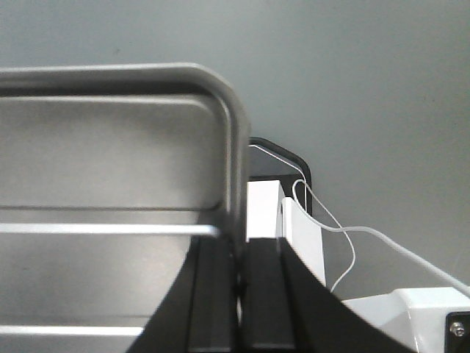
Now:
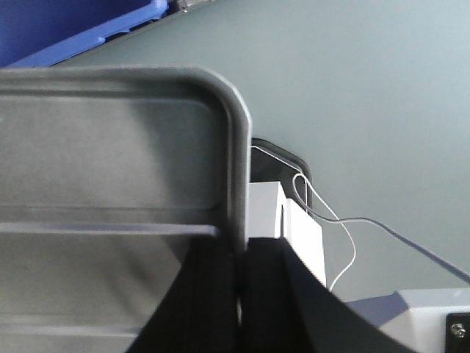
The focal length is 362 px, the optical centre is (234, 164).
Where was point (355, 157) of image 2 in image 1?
[355, 156]
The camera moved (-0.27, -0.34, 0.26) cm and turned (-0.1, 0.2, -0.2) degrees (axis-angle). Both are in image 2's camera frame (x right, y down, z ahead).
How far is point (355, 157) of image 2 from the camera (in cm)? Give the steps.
In image 1: (355, 156)
Lens distortion: small
With the camera's turn undone = (355, 156) rotated by (0.1, -0.2, 0.2) degrees = (354, 156)
Parallax in x = 354 - 355 = -1 px, too small to triangulate
Depth by eye ≈ 96.3 cm
